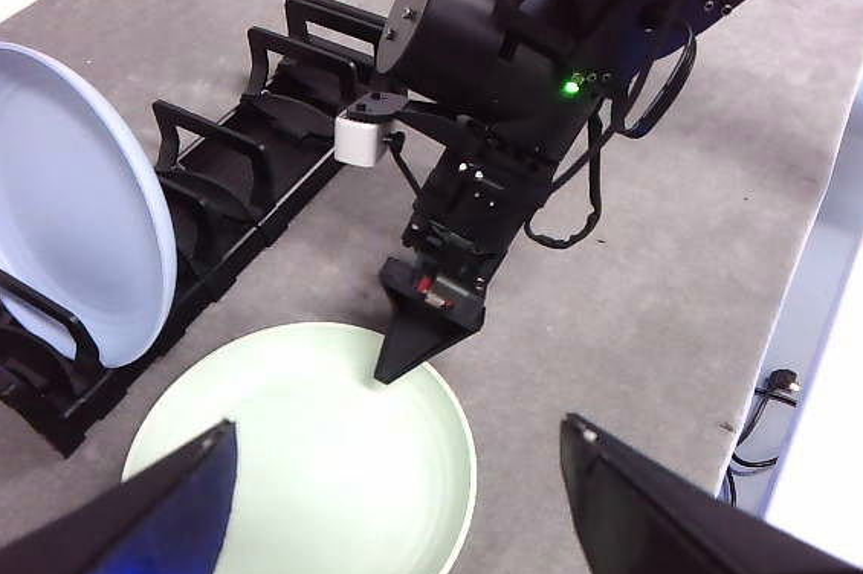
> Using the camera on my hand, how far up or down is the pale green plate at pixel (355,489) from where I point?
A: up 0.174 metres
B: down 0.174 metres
B: down 0.174 metres
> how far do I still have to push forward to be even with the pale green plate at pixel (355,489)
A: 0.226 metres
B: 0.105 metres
A: 0.226 metres
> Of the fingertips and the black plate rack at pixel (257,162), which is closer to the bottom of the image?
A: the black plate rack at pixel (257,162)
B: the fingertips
B: the fingertips
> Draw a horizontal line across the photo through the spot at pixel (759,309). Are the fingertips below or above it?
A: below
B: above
A: below
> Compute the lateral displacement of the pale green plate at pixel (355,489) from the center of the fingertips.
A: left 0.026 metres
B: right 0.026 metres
A: left 0.026 metres
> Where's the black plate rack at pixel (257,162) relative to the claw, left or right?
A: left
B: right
A: left
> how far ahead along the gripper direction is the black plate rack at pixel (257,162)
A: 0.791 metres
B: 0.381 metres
B: 0.381 metres
